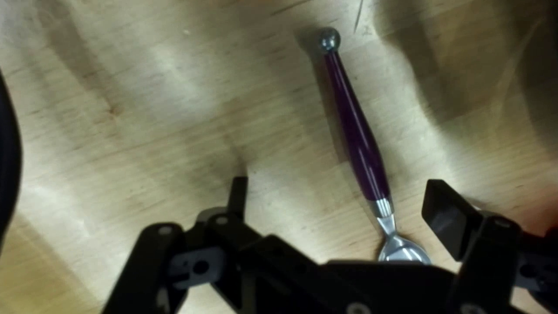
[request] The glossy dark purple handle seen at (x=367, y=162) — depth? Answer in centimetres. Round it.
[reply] 15 centimetres
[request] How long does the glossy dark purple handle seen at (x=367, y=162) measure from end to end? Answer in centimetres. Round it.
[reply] 7 centimetres
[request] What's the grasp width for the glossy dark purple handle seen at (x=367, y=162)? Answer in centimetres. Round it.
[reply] 1 centimetre
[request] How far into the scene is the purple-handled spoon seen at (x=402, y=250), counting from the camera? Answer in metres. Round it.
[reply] 0.18 metres
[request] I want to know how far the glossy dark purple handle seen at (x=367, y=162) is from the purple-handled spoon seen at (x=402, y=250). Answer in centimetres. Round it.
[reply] 6 centimetres
